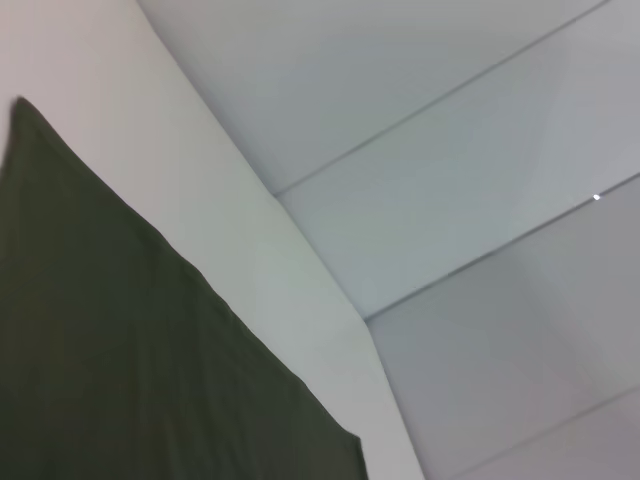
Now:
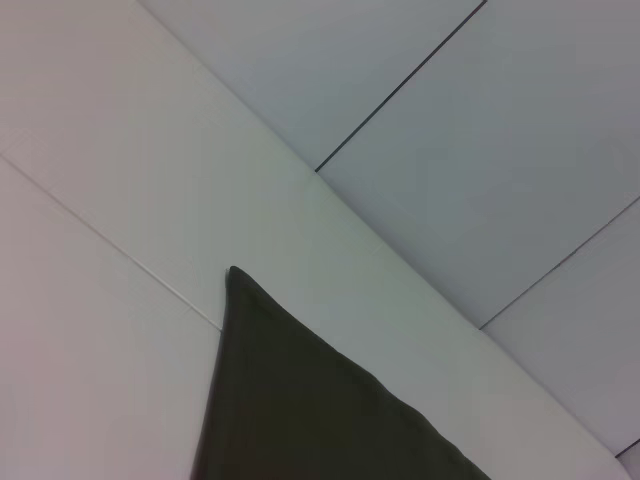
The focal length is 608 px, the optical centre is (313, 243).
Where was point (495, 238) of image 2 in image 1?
[305, 114]
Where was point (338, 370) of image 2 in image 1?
[124, 222]
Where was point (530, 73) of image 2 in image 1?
out of view
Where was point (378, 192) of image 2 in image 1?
[200, 40]
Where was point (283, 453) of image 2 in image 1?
[51, 297]
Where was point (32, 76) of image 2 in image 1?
out of view
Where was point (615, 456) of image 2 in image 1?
[363, 320]
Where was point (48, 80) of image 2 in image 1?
out of view
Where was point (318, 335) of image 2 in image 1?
[108, 184]
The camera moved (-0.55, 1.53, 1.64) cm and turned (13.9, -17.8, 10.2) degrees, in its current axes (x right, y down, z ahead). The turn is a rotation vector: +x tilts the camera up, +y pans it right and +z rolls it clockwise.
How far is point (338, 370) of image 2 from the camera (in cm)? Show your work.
Same point in image 1: (124, 222)
Lens distortion: small
Corrected for the turn = (124, 222) rotated by (-13.9, 17.8, -10.2) degrees = (329, 386)
Shift in y = 386 - 370 = 16 px
Pixels from centre = 386 - 243 = 143 px
Depth = (focal length × move down - pixels from centre × move ahead) / shift = (608 × 1.53 - 143 × 1.64) / 16 = (930.24 - 234.52) / 16 = 695.72 / 16 = 43.5 cm
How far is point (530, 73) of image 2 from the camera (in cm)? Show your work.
Same point in image 1: out of view, so can't triangulate
Depth by eye ≈ 86.8 cm
